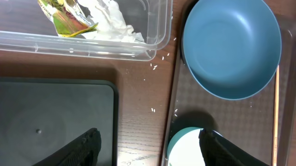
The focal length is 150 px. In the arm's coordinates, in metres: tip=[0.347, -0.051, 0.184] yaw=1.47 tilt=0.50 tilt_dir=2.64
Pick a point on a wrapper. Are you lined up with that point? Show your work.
Wrapper: at (69, 16)
Where the gripper would land: (127, 100)
Offset right in the picture ≈ -0.088 m
Offset up in the picture ≈ 0.127 m
Picture right, in the arm's axes = (cos(yaw), sin(yaw)) = (cos(1.47), sin(1.47)) = (0.101, 0.995)
Picture up, in the arm's axes = (-sin(yaw), cos(yaw)) = (-0.995, 0.101)
Move = offset right · picture right + offset up · picture up = -0.088 · (0.101, 0.995) + 0.127 · (-0.995, 0.101) = (-0.135, -0.075) m
Goal = tip + move = (0.347, -0.051) + (-0.135, -0.075) = (0.212, -0.126) m
Length of the move = √((-0.135)² + (-0.075)²) = 0.154 m
Lined up (within 0.02 m)? 0.154 ≥ 0.02, so no
